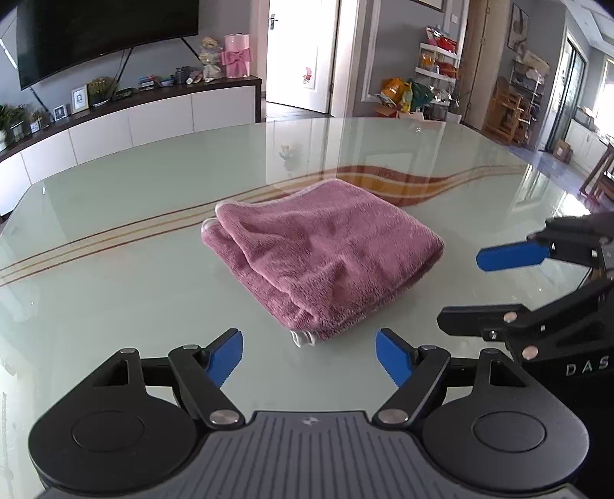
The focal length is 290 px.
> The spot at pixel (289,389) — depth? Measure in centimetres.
19.6 cm
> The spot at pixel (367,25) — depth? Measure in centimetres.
168.9 cm
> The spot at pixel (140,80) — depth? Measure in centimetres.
133.4 cm
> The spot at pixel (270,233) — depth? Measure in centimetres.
23.7 cm
